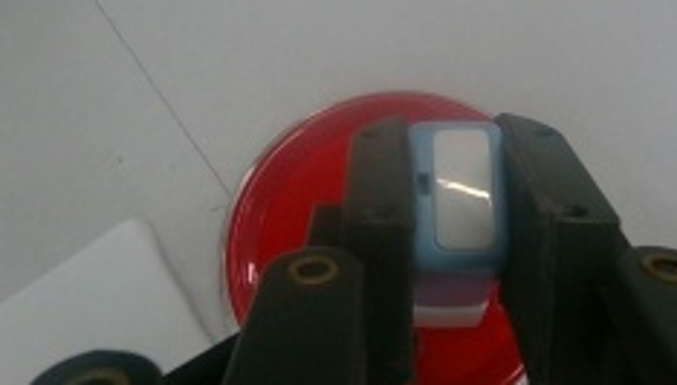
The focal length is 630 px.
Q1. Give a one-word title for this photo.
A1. Gripping

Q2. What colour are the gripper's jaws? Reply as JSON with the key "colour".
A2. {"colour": "black"}

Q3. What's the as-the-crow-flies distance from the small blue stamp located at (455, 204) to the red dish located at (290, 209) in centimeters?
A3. approx. 6.3 cm

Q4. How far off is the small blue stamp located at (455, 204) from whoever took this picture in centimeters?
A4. approx. 9.0 cm

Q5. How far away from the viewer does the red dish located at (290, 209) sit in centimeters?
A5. approx. 14.6 cm

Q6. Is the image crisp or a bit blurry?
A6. A bit blurry

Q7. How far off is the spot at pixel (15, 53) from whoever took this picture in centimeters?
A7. approx. 19.2 cm

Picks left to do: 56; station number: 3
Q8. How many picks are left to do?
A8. 56 picks

